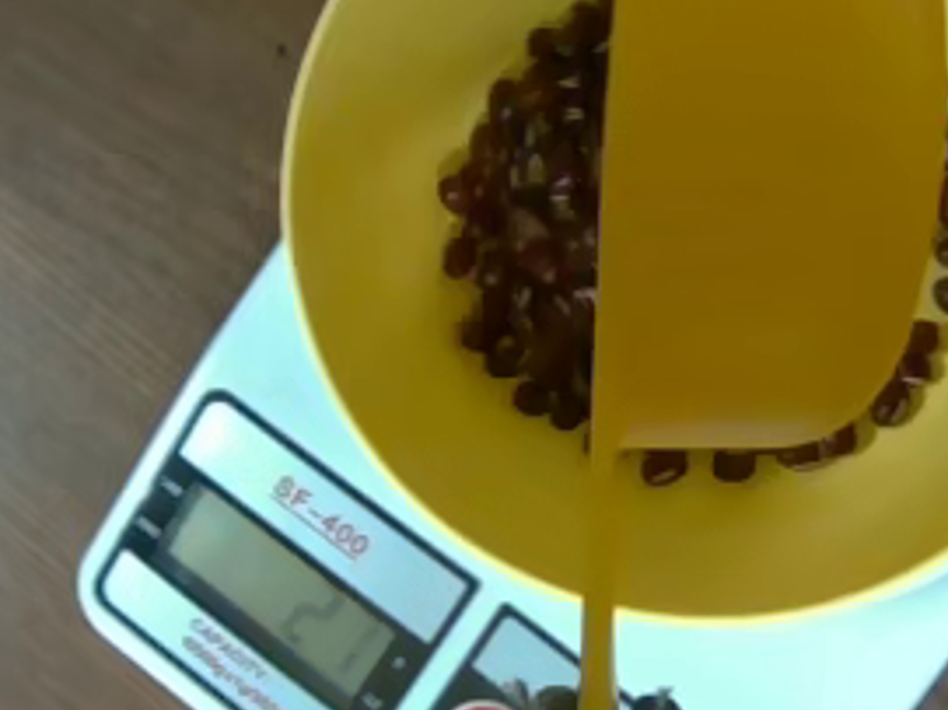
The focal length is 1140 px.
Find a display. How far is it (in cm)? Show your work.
Position in the image: (229, 547)
Edges: (184, 515), (373, 665)
Apparent span = sqrt((373 - 184)**2 + (665 - 515)**2) = 241 px
Actual span ~ 5.0 cm
Depth = focal length * actual span / apparent span = 1140 * 5.0 / 241 = 23.7 cm
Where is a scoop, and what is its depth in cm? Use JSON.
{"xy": [781, 19], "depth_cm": 9.4}
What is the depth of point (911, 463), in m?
0.178
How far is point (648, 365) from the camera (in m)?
0.094
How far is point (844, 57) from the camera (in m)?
0.094
